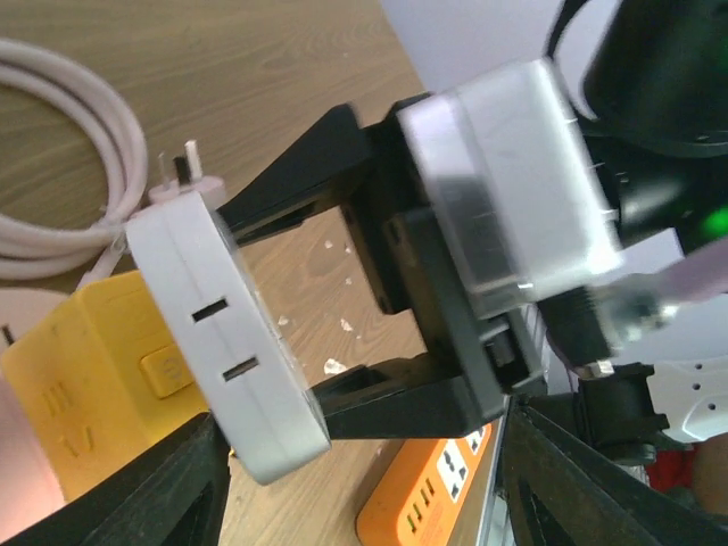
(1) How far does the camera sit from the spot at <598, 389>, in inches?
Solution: 17.2
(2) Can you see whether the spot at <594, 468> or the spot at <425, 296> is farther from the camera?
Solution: spot at <425, 296>
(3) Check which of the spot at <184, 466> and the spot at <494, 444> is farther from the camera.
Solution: spot at <494, 444>
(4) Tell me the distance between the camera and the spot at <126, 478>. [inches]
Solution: 2.5
